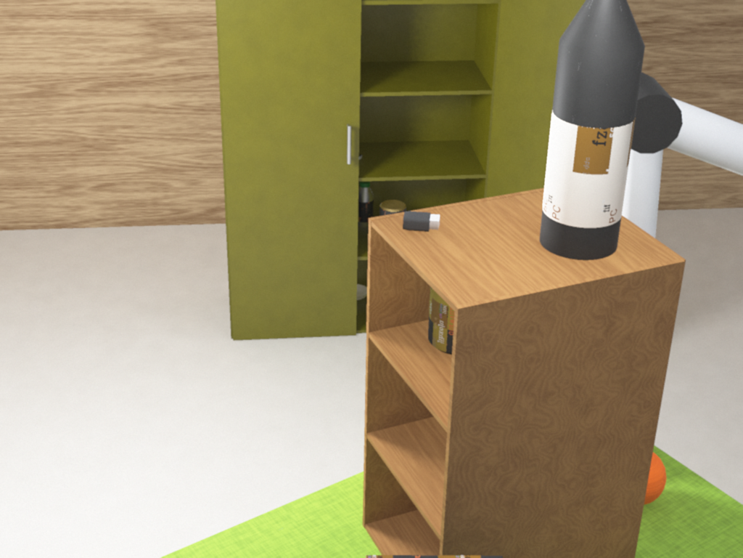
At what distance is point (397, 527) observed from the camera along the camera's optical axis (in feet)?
5.112

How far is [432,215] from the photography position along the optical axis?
4.344ft

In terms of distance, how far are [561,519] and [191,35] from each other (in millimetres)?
2594

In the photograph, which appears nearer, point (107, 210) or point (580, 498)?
point (580, 498)

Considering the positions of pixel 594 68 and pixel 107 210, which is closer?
pixel 594 68

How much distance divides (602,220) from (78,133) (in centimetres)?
278.8

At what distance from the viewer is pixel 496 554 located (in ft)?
4.465

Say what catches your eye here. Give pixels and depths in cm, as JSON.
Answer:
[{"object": "plug", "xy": [420, 221], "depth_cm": 131.0}]

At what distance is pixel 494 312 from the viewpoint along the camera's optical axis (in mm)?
1186

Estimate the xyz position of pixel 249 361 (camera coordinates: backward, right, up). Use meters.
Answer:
(-3.178, -0.338, -0.229)

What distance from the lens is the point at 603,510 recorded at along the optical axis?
1.404 m

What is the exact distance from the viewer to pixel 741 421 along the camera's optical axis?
2975 mm

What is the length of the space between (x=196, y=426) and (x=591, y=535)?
5.433ft

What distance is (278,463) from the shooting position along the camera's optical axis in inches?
109.55

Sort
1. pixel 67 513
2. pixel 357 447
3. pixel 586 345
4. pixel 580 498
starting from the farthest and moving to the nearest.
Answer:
1. pixel 357 447
2. pixel 67 513
3. pixel 580 498
4. pixel 586 345

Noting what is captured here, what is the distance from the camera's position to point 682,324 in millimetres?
3401

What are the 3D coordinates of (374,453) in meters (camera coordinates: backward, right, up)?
(-1.510, 0.003, -0.230)

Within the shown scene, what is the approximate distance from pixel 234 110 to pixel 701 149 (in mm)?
1677
